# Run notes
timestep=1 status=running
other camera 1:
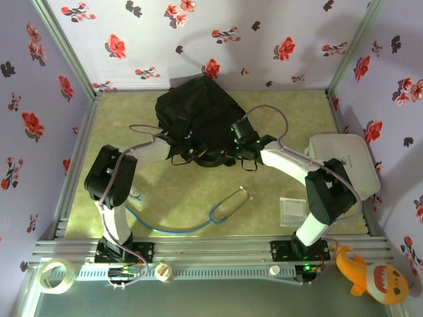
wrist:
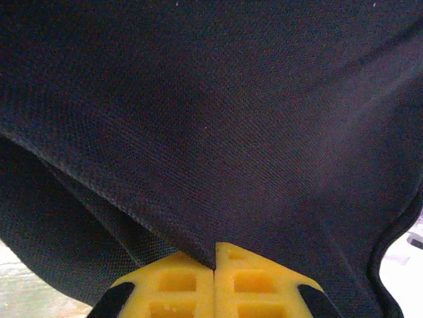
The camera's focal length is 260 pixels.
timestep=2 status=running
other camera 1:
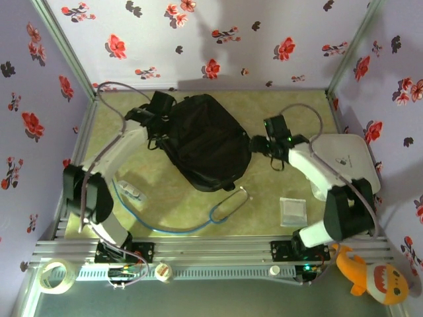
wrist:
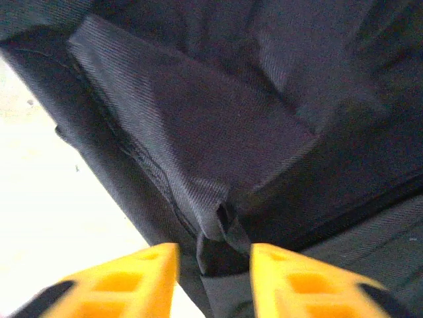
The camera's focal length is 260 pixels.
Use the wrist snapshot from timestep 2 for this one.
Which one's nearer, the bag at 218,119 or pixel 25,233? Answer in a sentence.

Checking the bag at 218,119 against pixel 25,233, the one with less depth is the bag at 218,119.

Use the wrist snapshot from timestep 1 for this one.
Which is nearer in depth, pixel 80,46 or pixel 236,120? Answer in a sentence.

Of pixel 80,46 and pixel 236,120, nearest the camera position is pixel 80,46.

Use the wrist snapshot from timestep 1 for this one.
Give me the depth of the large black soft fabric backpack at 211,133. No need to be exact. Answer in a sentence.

The image puts the large black soft fabric backpack at 211,133 at a depth of 12 centimetres.

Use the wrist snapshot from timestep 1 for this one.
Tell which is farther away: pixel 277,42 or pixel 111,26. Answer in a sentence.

For pixel 277,42 versus pixel 111,26, the deeper object is pixel 277,42.

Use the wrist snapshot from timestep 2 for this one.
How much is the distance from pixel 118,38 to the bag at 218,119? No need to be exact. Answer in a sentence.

The estimated distance from the bag at 218,119 to pixel 118,38 is 6 centimetres.

